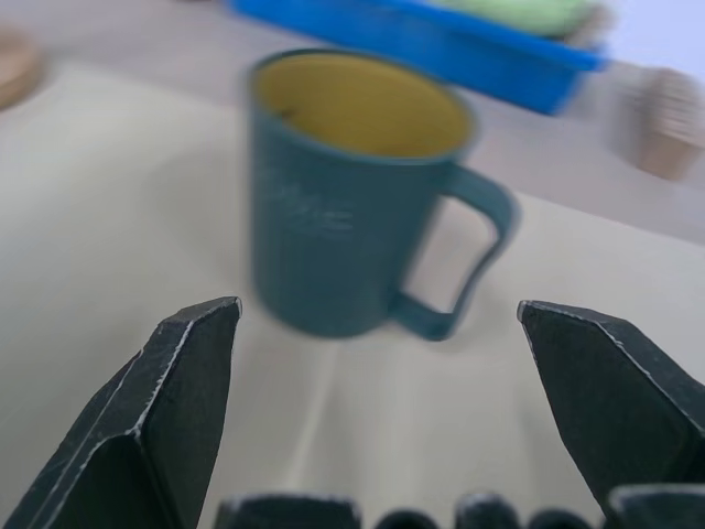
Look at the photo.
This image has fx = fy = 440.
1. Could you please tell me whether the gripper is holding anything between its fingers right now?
No, it isn't.
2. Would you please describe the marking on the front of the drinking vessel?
Faint, pale, blurry lettering
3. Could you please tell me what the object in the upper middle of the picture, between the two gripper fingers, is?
It is a mug with a handle on its right side.
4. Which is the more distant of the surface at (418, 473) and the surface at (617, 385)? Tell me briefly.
The surface at (418, 473), I'd say.
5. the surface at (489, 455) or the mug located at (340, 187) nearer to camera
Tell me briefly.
Should be the mug located at (340, 187).
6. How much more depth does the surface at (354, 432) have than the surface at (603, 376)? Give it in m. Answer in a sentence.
My estimate is 0.083m.
